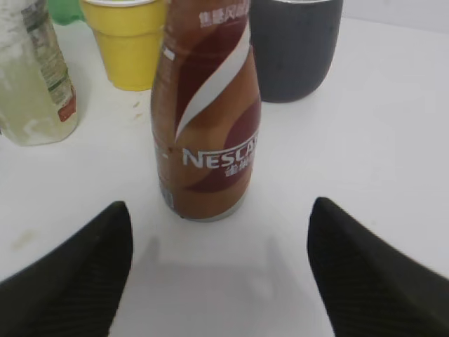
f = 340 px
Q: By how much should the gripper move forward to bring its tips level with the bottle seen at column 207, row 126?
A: The bottle seen at column 207, row 126: 4.0 cm.
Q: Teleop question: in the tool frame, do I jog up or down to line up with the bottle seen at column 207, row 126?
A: It's up in the gripper's frame.
